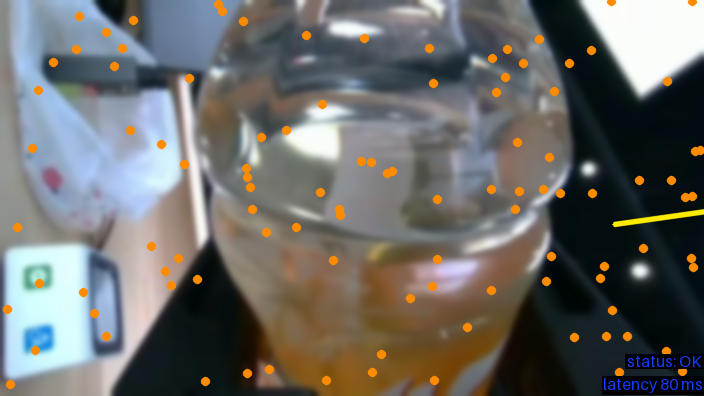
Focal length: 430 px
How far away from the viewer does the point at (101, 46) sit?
The range from the camera to the point at (101, 46) is 59.2cm.
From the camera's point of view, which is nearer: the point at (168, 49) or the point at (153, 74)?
Looking at the point at (168, 49) and the point at (153, 74), the camera sits closer to the point at (153, 74).
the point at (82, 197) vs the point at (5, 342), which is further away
In this photo, of the point at (82, 197) and the point at (5, 342), the more distant one is the point at (82, 197).
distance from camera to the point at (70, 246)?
The point at (70, 246) is at a depth of 32.1cm.
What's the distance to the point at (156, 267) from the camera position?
The z-distance from the camera to the point at (156, 267) is 78.0cm.
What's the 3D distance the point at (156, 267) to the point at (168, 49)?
Going straight from the point at (156, 267) to the point at (168, 49) covers 45.1cm.
